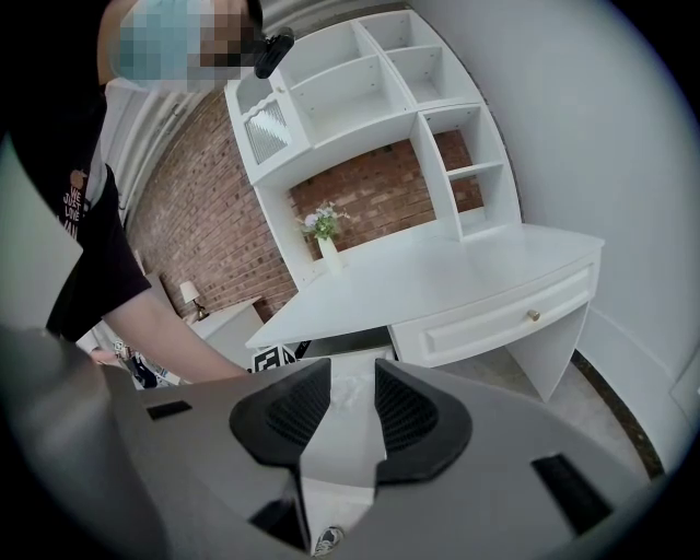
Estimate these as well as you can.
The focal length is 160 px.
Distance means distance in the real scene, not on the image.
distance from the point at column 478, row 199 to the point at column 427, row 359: 35.9 inches.
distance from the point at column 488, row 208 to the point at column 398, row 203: 18.1 inches.
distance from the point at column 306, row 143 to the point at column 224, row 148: 36.1 inches.
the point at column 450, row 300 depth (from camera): 11.7 inches.
